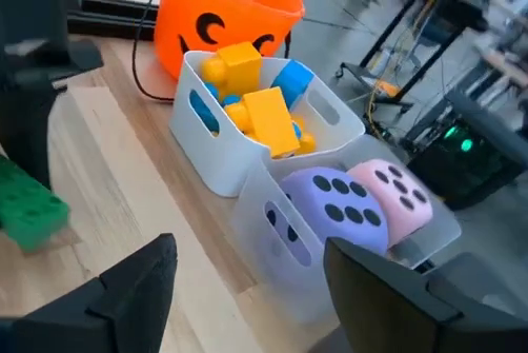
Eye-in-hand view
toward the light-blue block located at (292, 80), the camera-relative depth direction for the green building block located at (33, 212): farther
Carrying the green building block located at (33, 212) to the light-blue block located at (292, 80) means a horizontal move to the right in the frame.
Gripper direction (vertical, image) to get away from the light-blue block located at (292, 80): down.
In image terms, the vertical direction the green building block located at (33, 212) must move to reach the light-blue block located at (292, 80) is up.
